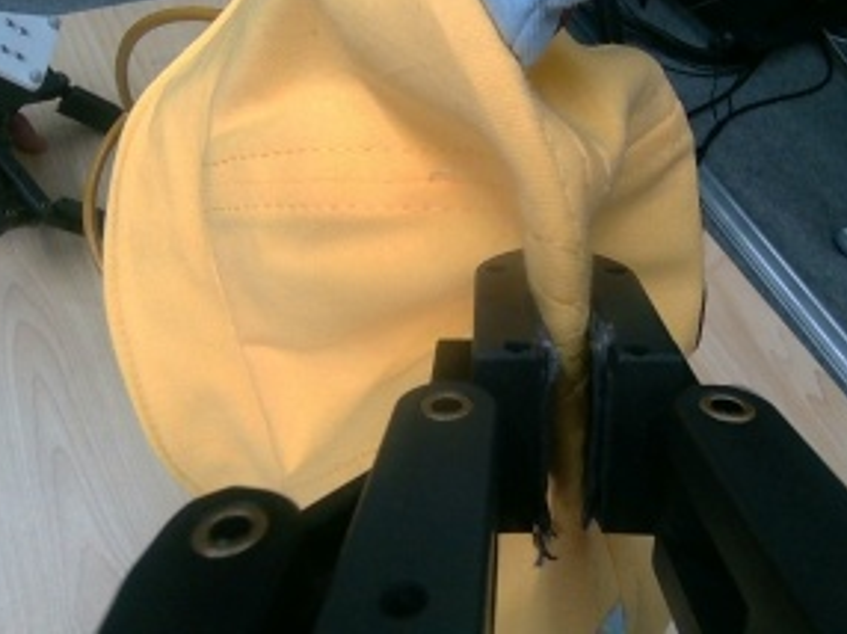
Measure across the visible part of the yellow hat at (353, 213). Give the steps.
Actual size ≈ 15.9 cm
Opposite edges: (108, 213), (697, 213)
Size in pixels = 697 - 108 = 589 px
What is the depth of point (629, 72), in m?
0.128
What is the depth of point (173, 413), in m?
0.172
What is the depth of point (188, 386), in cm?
17.2
